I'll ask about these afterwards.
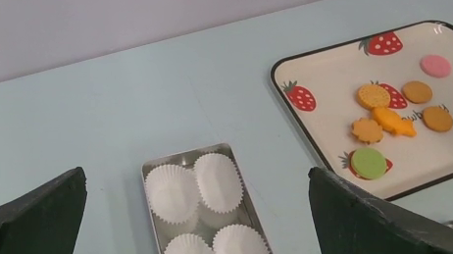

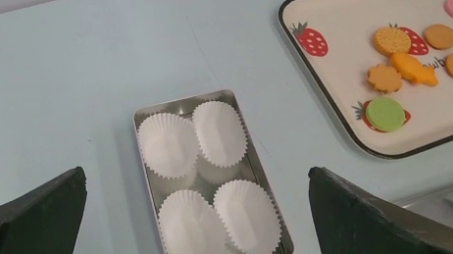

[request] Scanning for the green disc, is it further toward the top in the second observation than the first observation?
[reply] yes
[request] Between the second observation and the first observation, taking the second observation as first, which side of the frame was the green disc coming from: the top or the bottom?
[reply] the top
